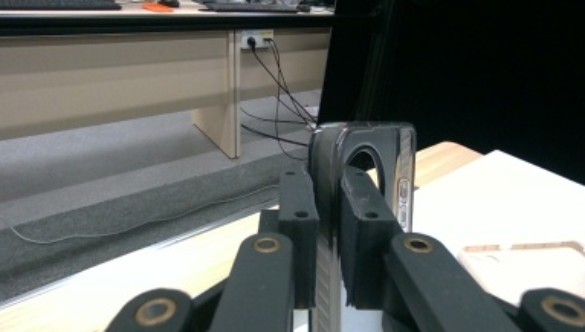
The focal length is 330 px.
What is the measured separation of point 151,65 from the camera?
1373mm

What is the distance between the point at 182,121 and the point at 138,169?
0.606 metres

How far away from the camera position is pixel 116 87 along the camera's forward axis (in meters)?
1.346

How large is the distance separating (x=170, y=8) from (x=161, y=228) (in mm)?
897

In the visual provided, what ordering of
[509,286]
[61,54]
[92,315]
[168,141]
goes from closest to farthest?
[92,315] → [509,286] → [61,54] → [168,141]

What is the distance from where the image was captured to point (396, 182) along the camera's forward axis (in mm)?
126

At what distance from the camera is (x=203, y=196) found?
154.8cm

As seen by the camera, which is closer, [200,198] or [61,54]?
[61,54]

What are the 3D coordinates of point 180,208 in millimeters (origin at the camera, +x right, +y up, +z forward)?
(-490, -189, 1460)

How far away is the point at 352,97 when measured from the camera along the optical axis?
154.3 centimetres

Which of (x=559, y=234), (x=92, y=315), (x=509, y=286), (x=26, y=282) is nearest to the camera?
(x=92, y=315)

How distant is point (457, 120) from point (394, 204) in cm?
130.4

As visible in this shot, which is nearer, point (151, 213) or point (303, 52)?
point (151, 213)

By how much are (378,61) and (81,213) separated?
1404 millimetres

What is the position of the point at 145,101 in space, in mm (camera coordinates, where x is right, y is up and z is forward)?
(-634, 278, 1438)

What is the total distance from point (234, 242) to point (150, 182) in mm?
1350

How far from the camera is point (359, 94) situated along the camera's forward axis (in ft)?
5.026

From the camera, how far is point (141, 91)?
1.404m

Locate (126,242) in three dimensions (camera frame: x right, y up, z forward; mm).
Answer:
(-642, -295, 1275)

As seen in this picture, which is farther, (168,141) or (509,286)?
(168,141)

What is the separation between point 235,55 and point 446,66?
0.898 metres

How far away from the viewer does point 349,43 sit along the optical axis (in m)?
1.402

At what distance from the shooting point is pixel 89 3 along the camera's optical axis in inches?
52.39
